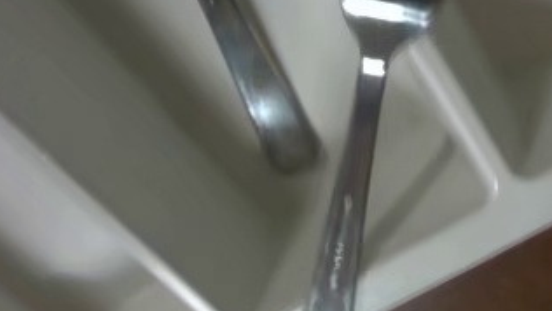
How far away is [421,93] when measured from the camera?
0.635 feet

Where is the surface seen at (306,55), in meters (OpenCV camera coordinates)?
(0.011, -0.034, 0.192)

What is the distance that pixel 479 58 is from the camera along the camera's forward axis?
17.8 centimetres

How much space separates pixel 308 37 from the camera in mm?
189

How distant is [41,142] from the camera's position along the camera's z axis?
0.17 meters

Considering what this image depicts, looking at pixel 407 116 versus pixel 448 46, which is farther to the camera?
pixel 407 116

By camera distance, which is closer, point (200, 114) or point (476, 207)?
point (476, 207)

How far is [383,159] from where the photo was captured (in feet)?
0.66

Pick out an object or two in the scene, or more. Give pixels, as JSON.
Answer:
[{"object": "fork", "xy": [360, 156]}]

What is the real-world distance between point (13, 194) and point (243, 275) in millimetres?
92

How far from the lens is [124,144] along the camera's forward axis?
189mm

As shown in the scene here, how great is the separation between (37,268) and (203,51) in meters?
0.12

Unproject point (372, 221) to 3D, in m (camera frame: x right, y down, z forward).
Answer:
(0.033, 0.022, 0.188)

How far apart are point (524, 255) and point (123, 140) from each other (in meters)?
0.17

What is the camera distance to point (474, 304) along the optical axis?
0.802ft

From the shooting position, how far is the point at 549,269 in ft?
0.76

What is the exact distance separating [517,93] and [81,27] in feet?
0.47

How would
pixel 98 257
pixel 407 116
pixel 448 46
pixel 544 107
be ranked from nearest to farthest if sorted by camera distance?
pixel 448 46 < pixel 544 107 < pixel 407 116 < pixel 98 257
